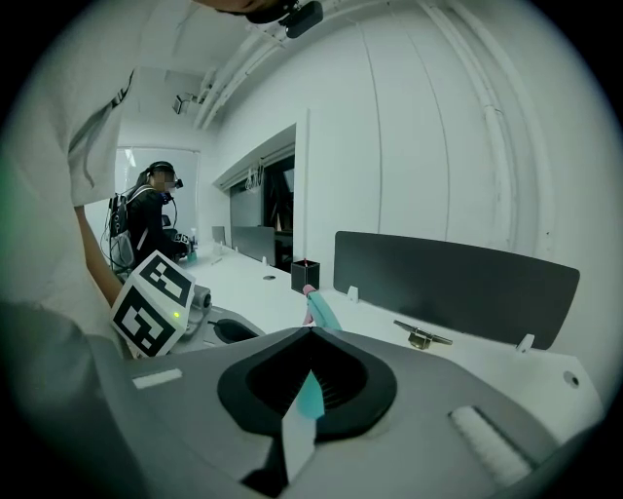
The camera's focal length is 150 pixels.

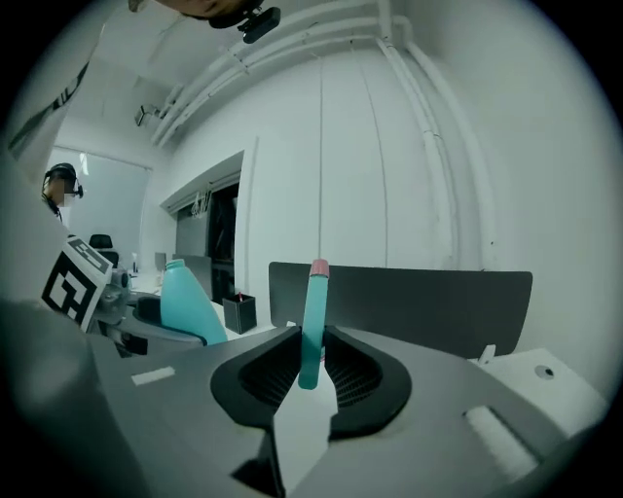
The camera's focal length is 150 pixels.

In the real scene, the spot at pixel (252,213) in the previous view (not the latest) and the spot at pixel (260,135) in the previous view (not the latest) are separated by 100.2 centimeters, point to point.
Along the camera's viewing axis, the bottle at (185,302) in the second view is 13.2 centimeters out.
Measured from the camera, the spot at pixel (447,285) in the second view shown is 25.9 centimeters away.
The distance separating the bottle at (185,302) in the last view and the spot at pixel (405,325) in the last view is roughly 42.9 centimeters.
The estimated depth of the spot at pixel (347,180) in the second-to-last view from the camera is 71.2 centimeters.
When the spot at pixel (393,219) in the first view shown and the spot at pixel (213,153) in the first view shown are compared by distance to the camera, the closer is the spot at pixel (393,219) in the first view shown.
